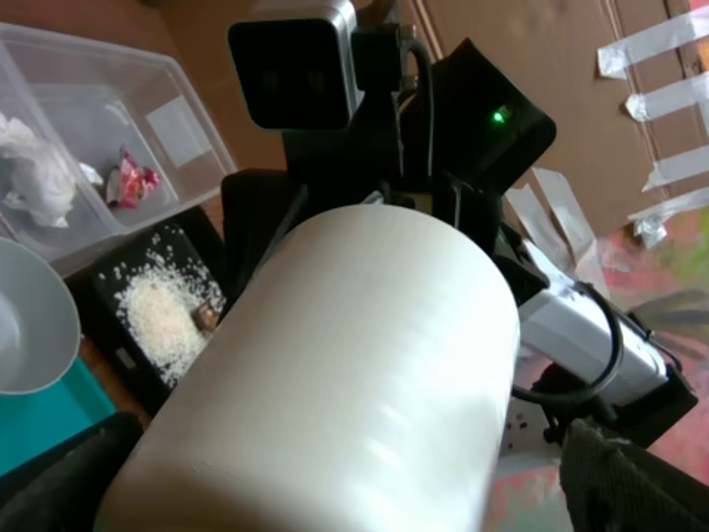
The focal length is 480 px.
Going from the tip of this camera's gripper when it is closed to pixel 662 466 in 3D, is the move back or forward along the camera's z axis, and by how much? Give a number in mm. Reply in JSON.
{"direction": "back", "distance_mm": 23}

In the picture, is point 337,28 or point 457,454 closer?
point 457,454

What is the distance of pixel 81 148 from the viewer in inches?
21.67

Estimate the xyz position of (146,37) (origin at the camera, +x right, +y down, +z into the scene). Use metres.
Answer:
(-0.367, -0.403, 0.844)

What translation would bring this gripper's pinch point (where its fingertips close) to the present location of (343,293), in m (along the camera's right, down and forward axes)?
(-0.001, -0.029, 0.000)

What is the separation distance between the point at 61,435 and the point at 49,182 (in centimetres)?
21.6

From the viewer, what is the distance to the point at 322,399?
7.5 centimetres

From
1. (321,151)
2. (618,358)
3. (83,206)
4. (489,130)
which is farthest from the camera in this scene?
(83,206)

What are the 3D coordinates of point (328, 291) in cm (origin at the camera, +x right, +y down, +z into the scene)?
(-0.5, 0.5, 9.6)

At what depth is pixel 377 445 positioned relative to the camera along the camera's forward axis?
74mm

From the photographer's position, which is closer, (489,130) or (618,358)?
(489,130)

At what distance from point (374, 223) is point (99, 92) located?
0.64m

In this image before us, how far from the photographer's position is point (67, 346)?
37.8cm

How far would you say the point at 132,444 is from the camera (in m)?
0.09

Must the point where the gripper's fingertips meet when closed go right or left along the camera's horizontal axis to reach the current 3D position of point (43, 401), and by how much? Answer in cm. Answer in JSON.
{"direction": "left", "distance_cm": 24.9}

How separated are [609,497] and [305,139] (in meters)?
0.16

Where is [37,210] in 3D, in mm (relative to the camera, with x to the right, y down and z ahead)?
(-283, -50, 427)

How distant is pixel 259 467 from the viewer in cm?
6.6

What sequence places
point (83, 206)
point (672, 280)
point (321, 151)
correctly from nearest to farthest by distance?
point (321, 151) → point (83, 206) → point (672, 280)

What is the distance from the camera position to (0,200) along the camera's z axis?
412 millimetres

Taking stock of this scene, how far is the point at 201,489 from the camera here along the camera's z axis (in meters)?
0.07

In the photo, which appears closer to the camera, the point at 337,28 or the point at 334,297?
the point at 334,297

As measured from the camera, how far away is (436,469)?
79mm

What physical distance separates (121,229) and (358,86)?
0.999 feet

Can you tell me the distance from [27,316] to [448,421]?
41.6cm

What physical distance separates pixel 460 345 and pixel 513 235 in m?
0.23

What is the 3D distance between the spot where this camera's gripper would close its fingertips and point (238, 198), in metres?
0.13
